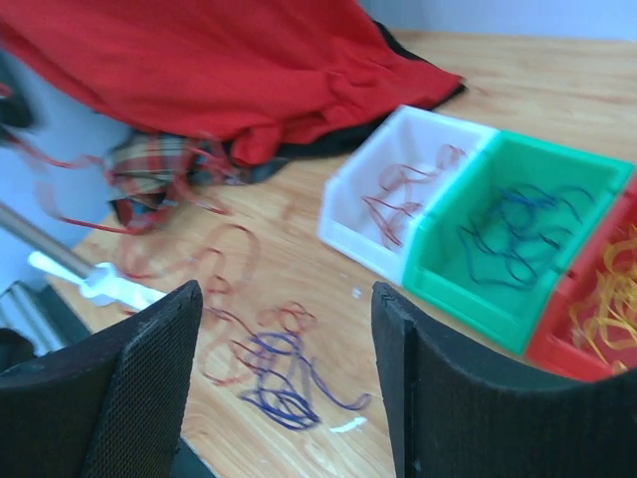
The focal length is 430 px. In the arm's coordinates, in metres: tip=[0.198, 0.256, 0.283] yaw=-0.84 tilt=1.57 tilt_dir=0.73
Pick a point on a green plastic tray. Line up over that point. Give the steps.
Green plastic tray: pixel (521, 159)
Spot straight below the gripper: (411, 468)
Error right in the picture ≈ 0.158 m
Error up in the picture ≈ 0.250 m
Picture right, in the arm's axes = (cos(yaw), sin(yaw)) = (cos(-0.84), sin(-0.84)) = (0.667, -0.745)
Picture up, in the arm's axes = (-sin(yaw), cos(yaw)) = (0.745, 0.667)
Move = error right × picture right + error up × picture up = 0.158 × (0.667, -0.745) + 0.250 × (0.745, 0.667) = (0.292, 0.049) m
Target = tip + move = (0.198, 0.256) + (0.292, 0.049) = (0.490, 0.305) m
Distance to move = √(0.292² + 0.049²) = 0.296 m
Lined up before the move (within 0.02 m)? 0.296 ≥ 0.02, so no
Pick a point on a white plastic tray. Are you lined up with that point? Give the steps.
White plastic tray: pixel (415, 133)
Spot straight below the gripper: (411, 468)
Error right in the picture ≈ 0.068 m
Error up in the picture ≈ 0.341 m
Picture right, in the arm's axes = (cos(yaw), sin(yaw)) = (cos(-0.84), sin(-0.84)) = (0.667, -0.745)
Picture up, in the arm's axes = (-sin(yaw), cos(yaw)) = (0.745, 0.667)
Move = error right × picture right + error up × picture up = 0.068 × (0.667, -0.745) + 0.341 × (0.745, 0.667) = (0.299, 0.177) m
Target = tip + move = (0.198, 0.256) + (0.299, 0.177) = (0.497, 0.433) m
Distance to move = √(0.299² + 0.177²) = 0.347 m
Lined up (within 0.02 m)? 0.347 ≥ 0.02, so no
